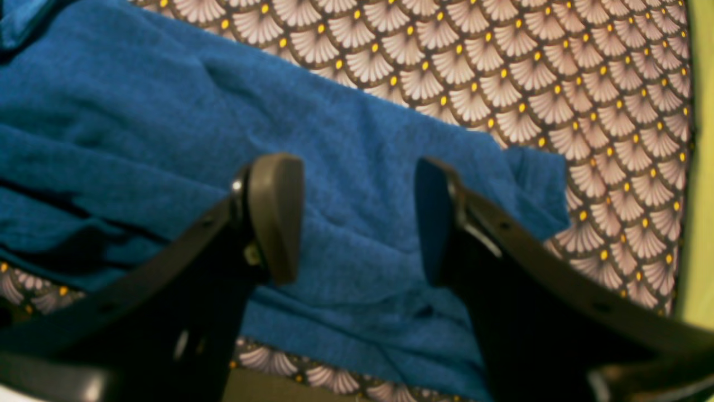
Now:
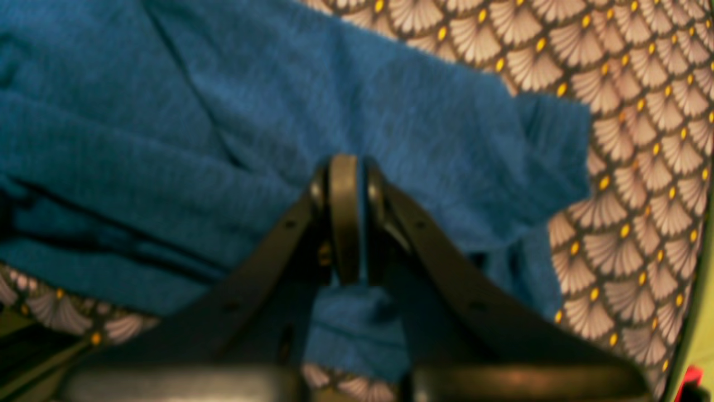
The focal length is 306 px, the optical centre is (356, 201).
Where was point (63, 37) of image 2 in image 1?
[159, 113]
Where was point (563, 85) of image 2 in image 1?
[542, 138]
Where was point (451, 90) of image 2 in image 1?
[454, 146]
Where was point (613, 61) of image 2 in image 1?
[582, 119]
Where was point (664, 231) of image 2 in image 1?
[640, 255]
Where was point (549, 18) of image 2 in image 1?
[527, 87]
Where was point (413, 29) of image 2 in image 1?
[420, 98]
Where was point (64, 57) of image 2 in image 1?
[160, 128]
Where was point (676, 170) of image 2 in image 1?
[647, 203]
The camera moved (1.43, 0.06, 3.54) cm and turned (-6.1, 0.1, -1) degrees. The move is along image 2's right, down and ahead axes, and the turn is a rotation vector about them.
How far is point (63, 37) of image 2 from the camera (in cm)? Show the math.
In image 1: (159, 113)
Lens distortion: small
Without the rotation = (159, 113) rotated by (6.1, -0.1, 1) degrees = (153, 73)
Shift in x = 153 - 63 = 90 px
Pixels from centre = 153 - 356 = -203 px
Depth = (focal length × move right - pixels from centre × move ahead) / shift = (306 × 1.43 - (-203) × 3.54) / 90 = (437.58 - (-718.62)) / 90 = 1156.2 / 90 = 12.8 cm
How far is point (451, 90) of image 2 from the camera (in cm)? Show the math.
In image 1: (454, 146)
Lens distortion: small
Without the rotation = (454, 146) rotated by (6.1, -0.1, 1) degrees = (457, 113)
Shift in y = 113 - 90 = 23 px
Pixels from centre = 113 - 201 = -88 px
Depth = (focal length × move down - pixels from centre × move ahead) / shift = (306 × 0.06 - (-88) × 3.54) / 23 = (18.36 - (-311.52)) / 23 = 329.88 / 23 = 14.3 cm
